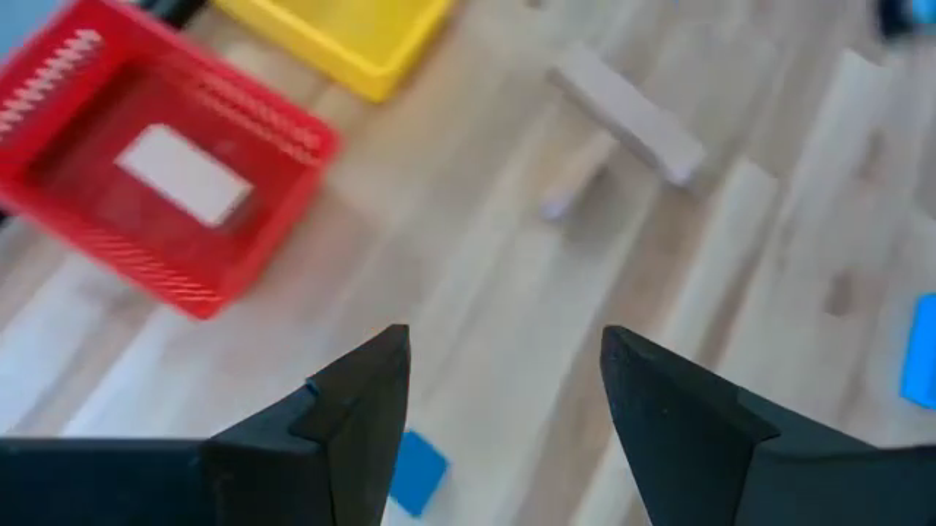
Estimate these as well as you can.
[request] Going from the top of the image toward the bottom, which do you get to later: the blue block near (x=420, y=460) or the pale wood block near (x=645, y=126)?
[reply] the blue block
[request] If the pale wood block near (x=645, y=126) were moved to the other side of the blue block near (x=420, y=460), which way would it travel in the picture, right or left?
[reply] left
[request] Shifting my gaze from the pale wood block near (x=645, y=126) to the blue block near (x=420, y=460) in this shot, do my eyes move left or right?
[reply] left
